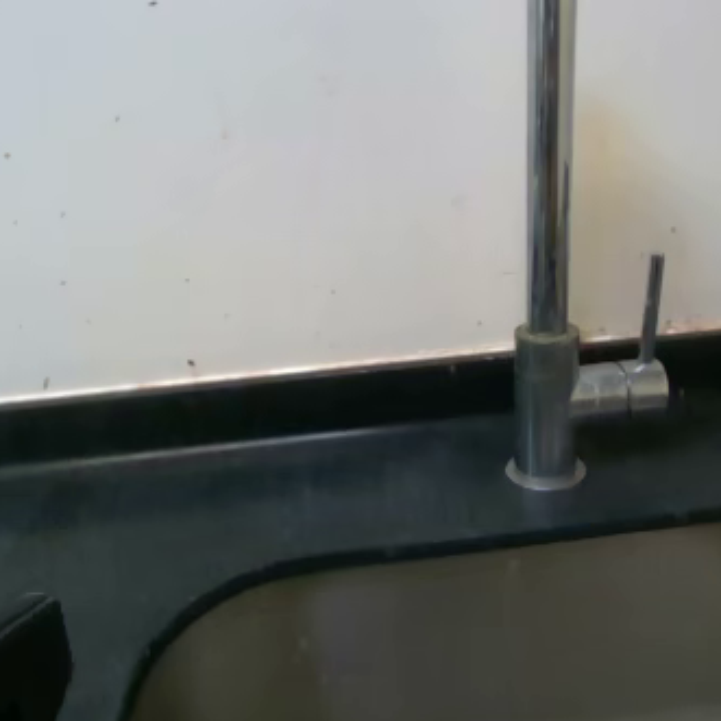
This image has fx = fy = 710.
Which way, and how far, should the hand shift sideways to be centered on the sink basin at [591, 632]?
Right: 9.2 centimeters
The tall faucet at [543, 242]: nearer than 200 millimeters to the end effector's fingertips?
No
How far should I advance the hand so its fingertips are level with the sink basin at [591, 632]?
Approx. 21.7 centimeters
